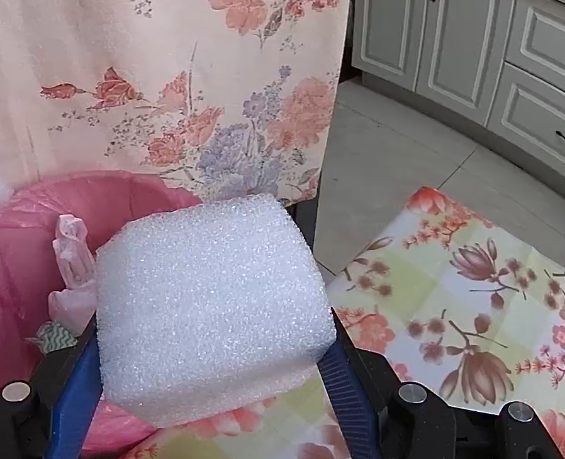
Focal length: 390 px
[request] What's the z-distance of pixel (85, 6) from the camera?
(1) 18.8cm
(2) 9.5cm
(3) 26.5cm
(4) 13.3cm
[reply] 3
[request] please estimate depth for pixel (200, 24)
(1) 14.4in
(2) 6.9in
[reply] 1
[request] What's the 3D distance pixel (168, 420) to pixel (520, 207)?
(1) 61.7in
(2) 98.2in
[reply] 1
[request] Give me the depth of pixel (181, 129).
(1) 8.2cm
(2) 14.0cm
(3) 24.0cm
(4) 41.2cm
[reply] 4
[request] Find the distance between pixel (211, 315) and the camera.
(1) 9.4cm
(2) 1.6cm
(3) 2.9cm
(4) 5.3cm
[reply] 1
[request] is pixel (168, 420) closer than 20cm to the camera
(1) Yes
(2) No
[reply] 1
